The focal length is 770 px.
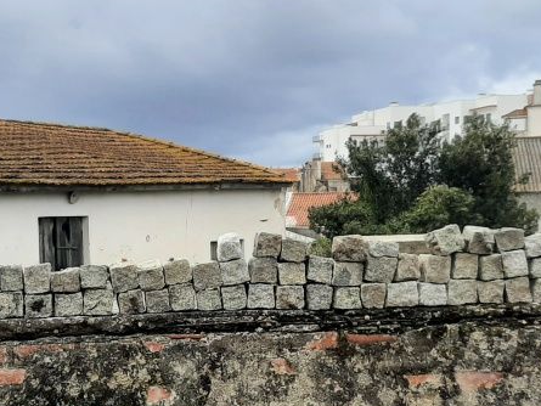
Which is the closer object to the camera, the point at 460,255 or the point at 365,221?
the point at 460,255

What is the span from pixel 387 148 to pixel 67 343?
82.5ft

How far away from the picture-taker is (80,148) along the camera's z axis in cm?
1674

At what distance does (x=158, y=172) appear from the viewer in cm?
1614

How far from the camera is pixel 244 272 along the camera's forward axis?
145 inches

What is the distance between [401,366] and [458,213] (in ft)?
71.2

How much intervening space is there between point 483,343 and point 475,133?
984 inches

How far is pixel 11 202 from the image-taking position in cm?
1342

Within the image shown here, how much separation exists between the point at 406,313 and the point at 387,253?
11.9 inches

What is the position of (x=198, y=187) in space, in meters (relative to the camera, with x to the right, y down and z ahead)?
(-1.54, -0.31, 16.25)

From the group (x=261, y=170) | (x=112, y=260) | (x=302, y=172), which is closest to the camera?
(x=112, y=260)

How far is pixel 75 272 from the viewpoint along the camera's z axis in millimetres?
3575

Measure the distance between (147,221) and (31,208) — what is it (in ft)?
8.59

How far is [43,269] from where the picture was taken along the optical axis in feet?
11.6

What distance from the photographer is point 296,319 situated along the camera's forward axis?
3.69 meters

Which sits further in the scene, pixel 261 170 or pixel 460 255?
pixel 261 170

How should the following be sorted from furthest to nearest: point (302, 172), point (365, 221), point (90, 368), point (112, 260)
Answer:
1. point (302, 172)
2. point (365, 221)
3. point (112, 260)
4. point (90, 368)

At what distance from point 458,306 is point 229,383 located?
1.18 metres

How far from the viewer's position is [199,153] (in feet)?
61.7

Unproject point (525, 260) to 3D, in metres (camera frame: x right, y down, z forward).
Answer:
(1.24, 0.29, 3.88)

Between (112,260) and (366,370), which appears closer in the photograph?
(366,370)

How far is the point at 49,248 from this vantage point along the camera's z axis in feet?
46.0

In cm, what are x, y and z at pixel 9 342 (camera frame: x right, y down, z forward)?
(-122, 65, 346)
